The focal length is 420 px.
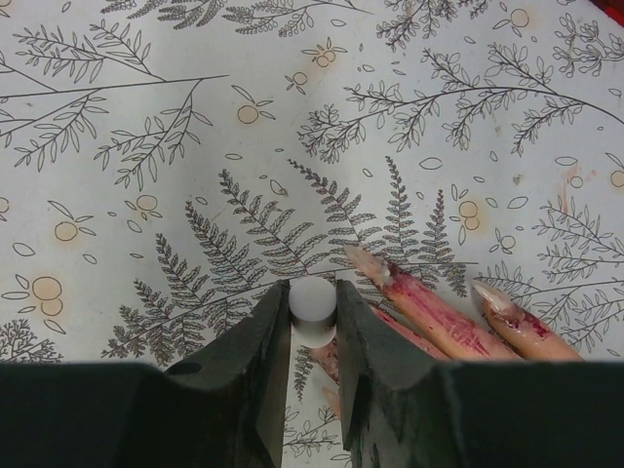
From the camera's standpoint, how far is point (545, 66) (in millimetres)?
197

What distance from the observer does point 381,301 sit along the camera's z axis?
18.4 cm

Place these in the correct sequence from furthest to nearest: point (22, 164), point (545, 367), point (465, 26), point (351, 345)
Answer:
1. point (465, 26)
2. point (22, 164)
3. point (351, 345)
4. point (545, 367)

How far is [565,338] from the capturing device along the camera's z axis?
0.637ft

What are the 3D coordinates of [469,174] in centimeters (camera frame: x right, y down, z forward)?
(7.1, -2.7, 19.1)

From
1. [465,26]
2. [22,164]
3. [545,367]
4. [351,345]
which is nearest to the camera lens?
[545,367]

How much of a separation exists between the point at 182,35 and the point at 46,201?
88 mm

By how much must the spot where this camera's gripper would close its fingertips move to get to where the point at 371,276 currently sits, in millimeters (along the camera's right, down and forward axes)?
(25, -2, 28)

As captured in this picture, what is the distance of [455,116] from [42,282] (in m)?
0.189

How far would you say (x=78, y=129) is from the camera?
0.171 metres

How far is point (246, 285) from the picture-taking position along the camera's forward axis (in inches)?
6.99

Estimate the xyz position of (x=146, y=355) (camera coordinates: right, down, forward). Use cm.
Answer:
(-6.8, 5.0, 17.2)

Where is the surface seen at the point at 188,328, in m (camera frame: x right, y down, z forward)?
(-0.051, 0.039, 0.174)

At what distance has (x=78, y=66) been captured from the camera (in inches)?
6.77

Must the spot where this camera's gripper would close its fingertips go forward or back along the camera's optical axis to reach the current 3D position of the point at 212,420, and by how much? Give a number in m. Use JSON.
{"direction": "back", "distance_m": 0.098}

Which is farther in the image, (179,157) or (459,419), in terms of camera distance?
(179,157)

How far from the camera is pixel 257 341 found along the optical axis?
0.090 m

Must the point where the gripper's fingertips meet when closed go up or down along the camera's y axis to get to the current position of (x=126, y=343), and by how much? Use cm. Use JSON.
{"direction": "down", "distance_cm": 2.5}

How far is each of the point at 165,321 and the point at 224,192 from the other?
5.9 cm

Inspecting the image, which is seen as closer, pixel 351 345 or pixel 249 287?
pixel 351 345

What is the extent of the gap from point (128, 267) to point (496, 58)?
0.615 feet

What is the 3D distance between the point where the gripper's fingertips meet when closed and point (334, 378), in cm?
5.2

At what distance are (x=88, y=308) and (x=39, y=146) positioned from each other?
6.8 cm

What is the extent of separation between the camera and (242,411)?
0.228ft

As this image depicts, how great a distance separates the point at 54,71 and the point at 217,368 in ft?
0.520

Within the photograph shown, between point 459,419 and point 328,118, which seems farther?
point 328,118

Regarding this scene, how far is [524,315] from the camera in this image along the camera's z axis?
0.174 meters
